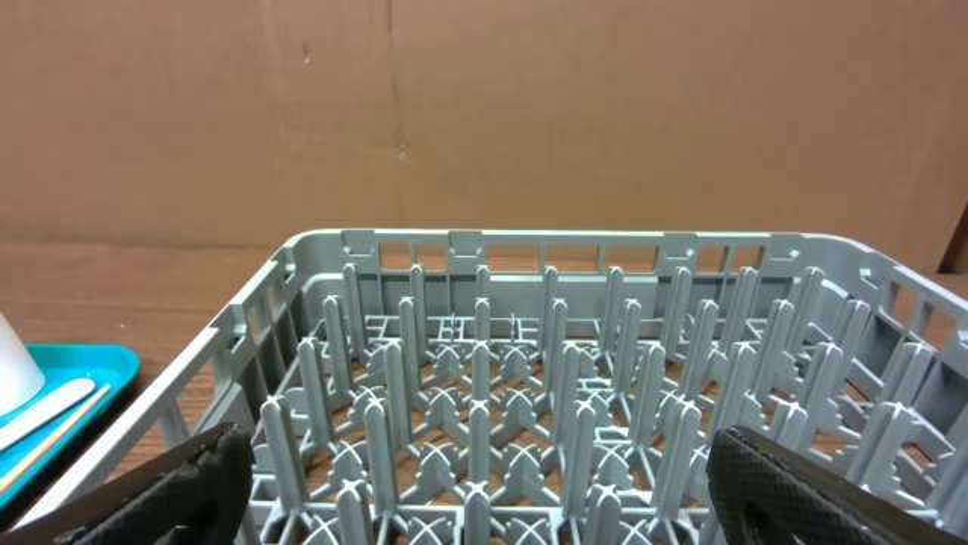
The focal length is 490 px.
Prompt: If the camera were rotated 180 degrees about its viewing axis, would the white utensil at (76,388) appear to the right of the gripper?
Response: yes

Prompt: If the gripper is at the image centre, which way, right or left, must it move in the image to reach the white utensil at (76,388)?
Response: left

